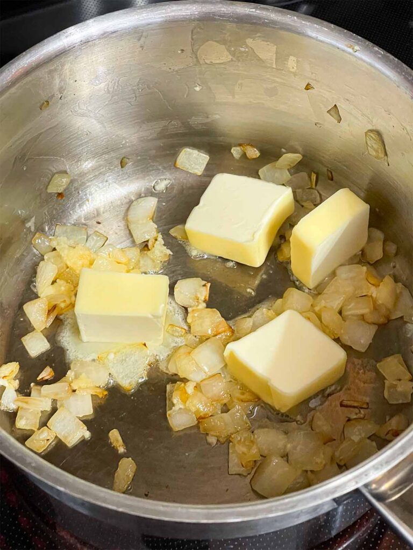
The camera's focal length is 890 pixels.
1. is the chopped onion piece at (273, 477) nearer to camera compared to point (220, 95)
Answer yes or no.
yes
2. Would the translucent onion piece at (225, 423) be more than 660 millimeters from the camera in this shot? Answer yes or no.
no
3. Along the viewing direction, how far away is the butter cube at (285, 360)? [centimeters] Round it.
roughly 32 centimeters
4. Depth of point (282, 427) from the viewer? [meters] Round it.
roughly 0.32 meters
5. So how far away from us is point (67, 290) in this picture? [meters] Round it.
roughly 0.36 meters
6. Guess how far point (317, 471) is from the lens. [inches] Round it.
roughly 12 inches
